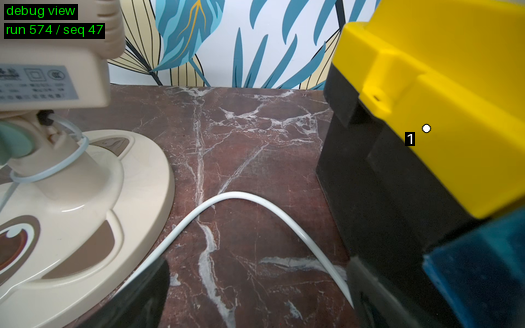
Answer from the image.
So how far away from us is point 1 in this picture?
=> about 81 millimeters
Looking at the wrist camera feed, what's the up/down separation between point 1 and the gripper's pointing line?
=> up 64 millimeters
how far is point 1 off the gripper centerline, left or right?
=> right 73 millimeters
